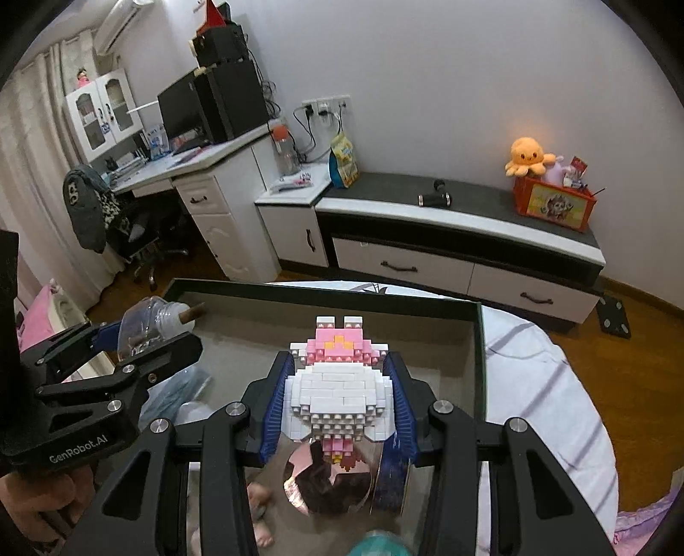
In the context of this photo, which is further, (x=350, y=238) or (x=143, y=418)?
(x=350, y=238)

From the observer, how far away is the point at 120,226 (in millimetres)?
1231

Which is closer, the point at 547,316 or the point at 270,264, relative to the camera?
the point at 547,316

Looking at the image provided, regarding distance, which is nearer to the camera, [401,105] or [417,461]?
[417,461]

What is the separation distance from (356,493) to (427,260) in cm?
95.8

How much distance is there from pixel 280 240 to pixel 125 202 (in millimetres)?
1243

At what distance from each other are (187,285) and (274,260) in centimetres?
113.0

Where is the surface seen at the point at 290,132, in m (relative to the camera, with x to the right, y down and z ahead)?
(-0.239, -0.818, 1.153)

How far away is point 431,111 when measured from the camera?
84.1 cm

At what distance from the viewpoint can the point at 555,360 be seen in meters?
0.164

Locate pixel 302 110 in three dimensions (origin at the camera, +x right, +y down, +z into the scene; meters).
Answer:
(-0.165, -0.878, 1.038)

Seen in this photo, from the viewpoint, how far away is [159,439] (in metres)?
0.055

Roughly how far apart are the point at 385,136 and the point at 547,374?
1145 mm

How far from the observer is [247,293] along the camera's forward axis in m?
0.217

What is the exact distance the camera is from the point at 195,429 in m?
0.068

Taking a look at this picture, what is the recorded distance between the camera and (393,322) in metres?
0.190

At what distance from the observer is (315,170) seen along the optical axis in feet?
3.837
